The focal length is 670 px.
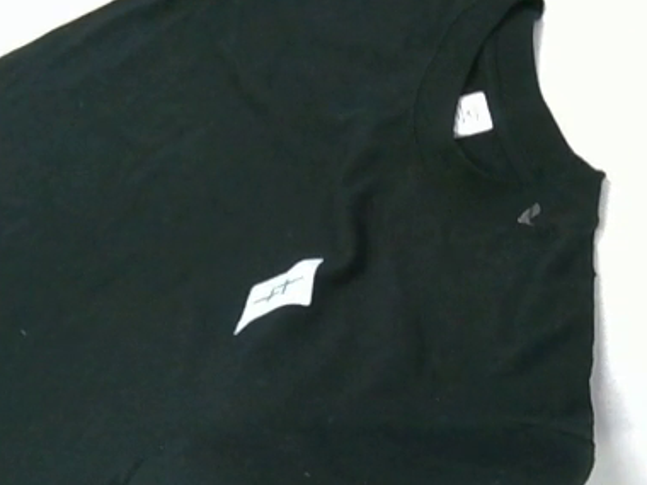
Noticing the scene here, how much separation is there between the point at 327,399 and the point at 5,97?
1.163 feet

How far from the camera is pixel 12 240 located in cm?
47.3

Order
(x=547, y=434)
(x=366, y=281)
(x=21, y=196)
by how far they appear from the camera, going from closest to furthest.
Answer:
(x=547, y=434)
(x=366, y=281)
(x=21, y=196)

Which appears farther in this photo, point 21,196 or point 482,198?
point 21,196

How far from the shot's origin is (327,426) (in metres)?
0.344

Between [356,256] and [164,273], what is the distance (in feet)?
0.411

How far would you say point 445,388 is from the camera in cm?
32.8

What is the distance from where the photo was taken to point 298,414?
0.353 m

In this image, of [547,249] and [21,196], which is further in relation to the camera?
[21,196]

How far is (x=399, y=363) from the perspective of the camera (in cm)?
34.1

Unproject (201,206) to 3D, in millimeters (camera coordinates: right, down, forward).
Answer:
(-75, -22, 420)

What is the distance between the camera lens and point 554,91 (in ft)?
1.168

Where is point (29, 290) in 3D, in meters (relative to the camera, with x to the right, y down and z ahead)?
(-0.196, 0.032, 0.453)

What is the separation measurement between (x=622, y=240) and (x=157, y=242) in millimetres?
270

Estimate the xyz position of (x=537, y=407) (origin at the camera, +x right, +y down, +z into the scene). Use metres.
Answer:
(0.100, 0.077, 0.305)

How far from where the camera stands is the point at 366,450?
331mm

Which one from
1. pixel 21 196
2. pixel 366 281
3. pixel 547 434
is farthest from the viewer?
pixel 21 196

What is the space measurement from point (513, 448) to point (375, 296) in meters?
0.105

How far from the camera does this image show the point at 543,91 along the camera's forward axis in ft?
1.175

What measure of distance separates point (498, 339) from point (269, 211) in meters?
0.154

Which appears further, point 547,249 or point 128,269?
point 128,269

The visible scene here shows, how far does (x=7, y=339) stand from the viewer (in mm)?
448

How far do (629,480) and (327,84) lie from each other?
272 millimetres
